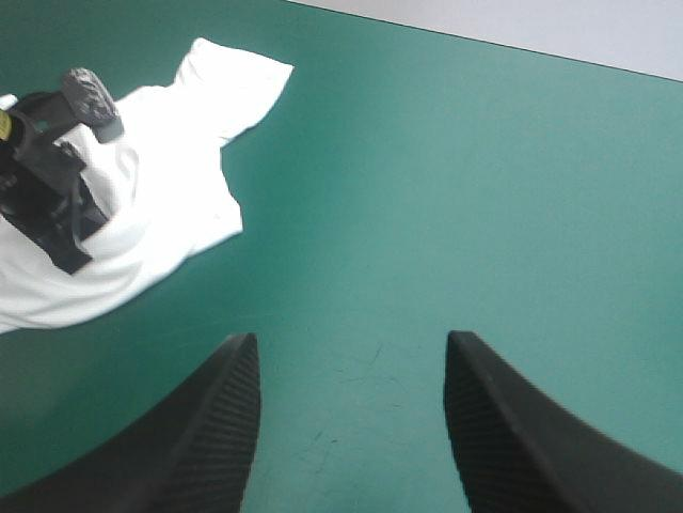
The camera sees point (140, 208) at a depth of 50.2 cm.
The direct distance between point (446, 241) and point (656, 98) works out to 30.6 cm.
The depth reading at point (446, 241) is 51.4 cm.
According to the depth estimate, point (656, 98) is 59.4 cm from the camera.
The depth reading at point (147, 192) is 51.7 cm.
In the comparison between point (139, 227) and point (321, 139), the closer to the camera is point (139, 227).
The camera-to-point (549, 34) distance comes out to 63.1 cm.
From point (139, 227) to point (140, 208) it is 2.0 cm.
